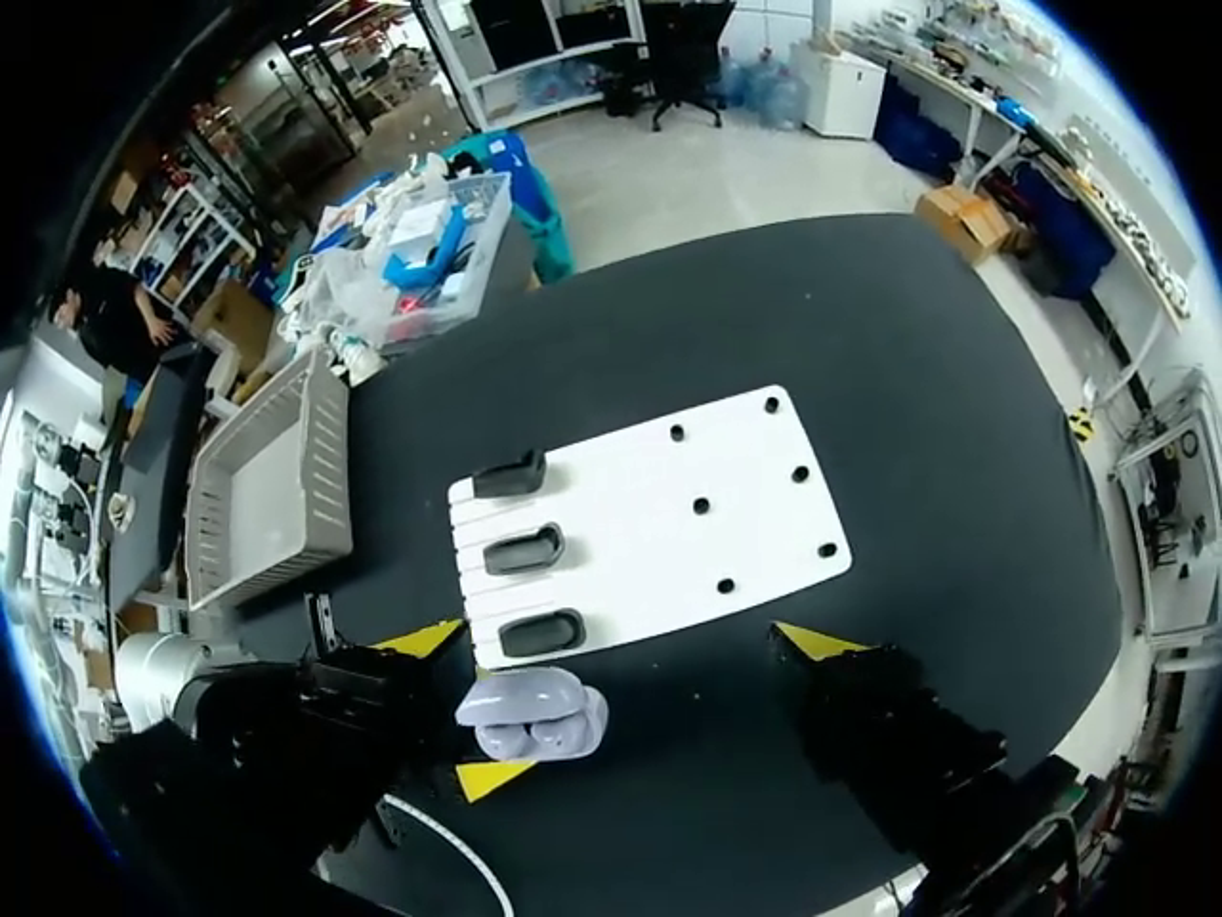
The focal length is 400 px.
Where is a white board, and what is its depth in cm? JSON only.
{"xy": [646, 568], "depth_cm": 28.8}
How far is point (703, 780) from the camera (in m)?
0.239
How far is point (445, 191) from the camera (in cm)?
60.0
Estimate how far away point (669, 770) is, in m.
0.245
